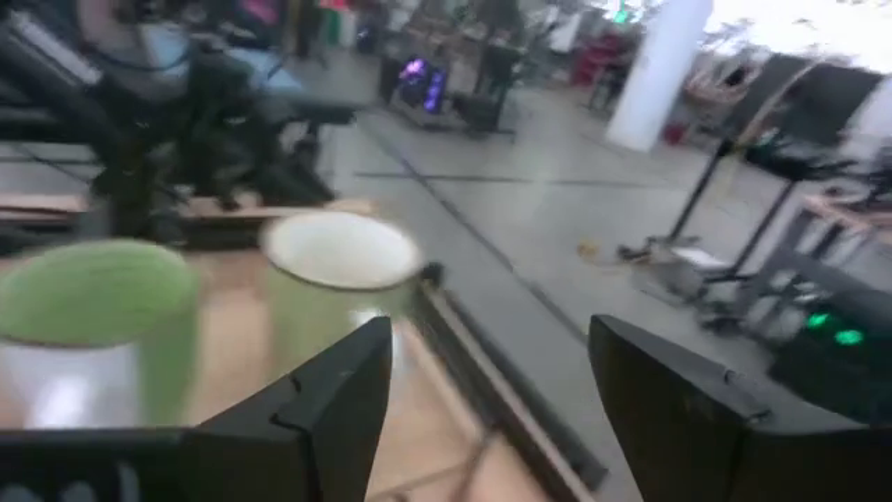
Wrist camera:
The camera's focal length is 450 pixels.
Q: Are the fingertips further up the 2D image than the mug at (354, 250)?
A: No
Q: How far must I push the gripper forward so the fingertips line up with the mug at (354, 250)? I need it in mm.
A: 172
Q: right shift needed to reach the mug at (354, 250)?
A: No
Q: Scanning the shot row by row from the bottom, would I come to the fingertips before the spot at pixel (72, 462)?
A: No
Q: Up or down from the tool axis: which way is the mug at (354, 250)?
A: down
